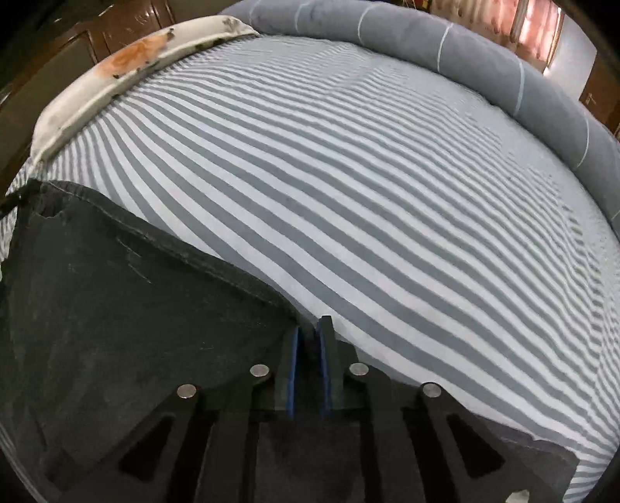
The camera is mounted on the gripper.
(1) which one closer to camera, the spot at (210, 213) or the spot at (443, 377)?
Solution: the spot at (443, 377)
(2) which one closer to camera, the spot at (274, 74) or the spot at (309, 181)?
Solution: the spot at (309, 181)
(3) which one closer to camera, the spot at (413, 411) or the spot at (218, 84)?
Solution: the spot at (413, 411)
